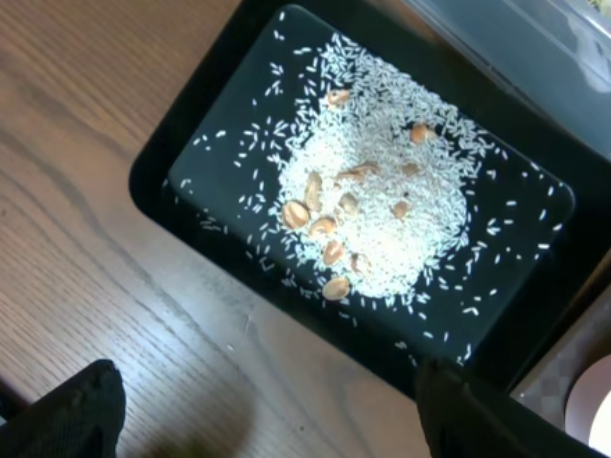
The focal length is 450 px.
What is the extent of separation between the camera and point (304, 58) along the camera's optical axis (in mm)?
314

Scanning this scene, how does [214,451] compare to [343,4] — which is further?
[214,451]

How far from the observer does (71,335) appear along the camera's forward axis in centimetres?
31.9

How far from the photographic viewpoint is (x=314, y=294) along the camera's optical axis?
1.046ft

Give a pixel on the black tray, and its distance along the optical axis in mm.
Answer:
[220, 139], 313 mm

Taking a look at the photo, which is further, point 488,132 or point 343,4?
point 488,132

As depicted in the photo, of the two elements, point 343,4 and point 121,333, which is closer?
point 343,4

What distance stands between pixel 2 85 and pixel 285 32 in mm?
211

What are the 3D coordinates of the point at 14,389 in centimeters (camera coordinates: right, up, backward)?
(-21.9, -12.1, -31.9)

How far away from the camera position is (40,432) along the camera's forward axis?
0.065 meters

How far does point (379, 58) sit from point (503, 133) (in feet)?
0.322

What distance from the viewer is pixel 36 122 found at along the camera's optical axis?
0.311 metres

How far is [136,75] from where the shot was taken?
1.025 ft

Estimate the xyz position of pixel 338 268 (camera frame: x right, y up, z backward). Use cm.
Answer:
(2.2, -2.7, -31.8)

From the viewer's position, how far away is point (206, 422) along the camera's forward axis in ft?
1.065

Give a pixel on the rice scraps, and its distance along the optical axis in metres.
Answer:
[381,211], 0.317 metres

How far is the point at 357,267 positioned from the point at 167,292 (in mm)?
137

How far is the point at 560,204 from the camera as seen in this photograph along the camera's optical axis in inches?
12.73

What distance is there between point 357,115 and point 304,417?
21.7cm
